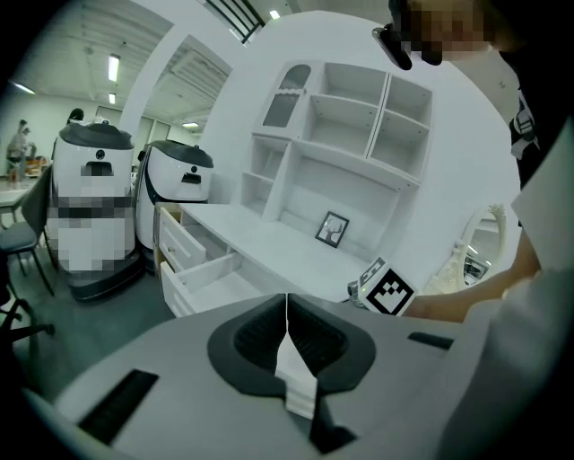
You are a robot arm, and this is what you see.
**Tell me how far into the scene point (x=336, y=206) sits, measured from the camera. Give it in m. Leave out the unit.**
0.89

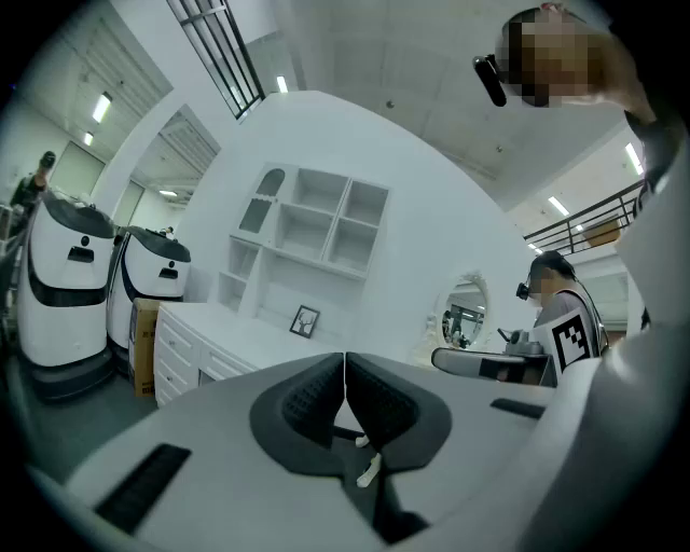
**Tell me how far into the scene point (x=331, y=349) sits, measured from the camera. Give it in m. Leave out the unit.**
1.05

